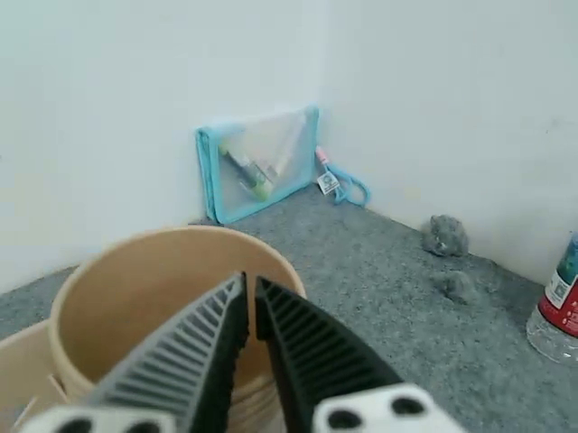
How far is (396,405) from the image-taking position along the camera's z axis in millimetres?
74

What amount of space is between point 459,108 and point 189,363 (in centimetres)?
46.4

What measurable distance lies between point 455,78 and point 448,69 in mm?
13

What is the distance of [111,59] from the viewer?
0.37 meters

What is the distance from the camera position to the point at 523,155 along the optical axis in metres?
0.44

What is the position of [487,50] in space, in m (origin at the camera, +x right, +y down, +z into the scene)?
(0.215, -0.168, 0.430)

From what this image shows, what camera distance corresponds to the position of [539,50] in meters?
0.40

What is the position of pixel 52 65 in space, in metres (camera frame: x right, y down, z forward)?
(-0.186, -0.120, 0.336)

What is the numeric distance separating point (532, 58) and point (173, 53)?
353mm

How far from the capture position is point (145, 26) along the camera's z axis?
37.6 centimetres

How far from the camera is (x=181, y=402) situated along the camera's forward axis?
3.12 inches

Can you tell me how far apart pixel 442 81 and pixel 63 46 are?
0.39 m

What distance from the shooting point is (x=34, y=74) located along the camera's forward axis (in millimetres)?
330

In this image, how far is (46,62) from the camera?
1.089 feet

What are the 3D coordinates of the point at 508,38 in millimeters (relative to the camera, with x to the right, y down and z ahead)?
(228, -174, 412)

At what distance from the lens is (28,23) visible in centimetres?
30.9

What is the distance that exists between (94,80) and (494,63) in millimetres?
394
